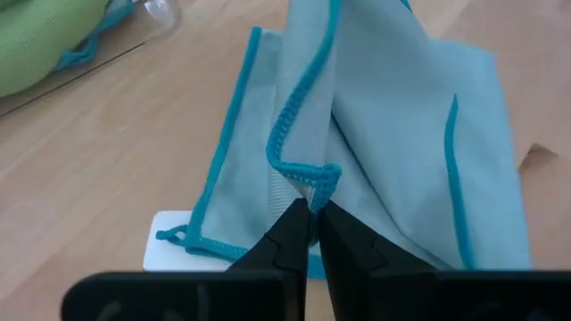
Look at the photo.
Estimate the camera's range to pixel (512, 260).
=> 0.155 meters
What is the Euclidean distance between pixel (540, 29) and pixel (388, 307)?
=> 0.301 meters
I'd like the distance from the camera to pixel (54, 210).
=> 0.177 meters
Is pixel (352, 92) set back farther from the camera than pixel (540, 29)? Return a boolean.
=> false
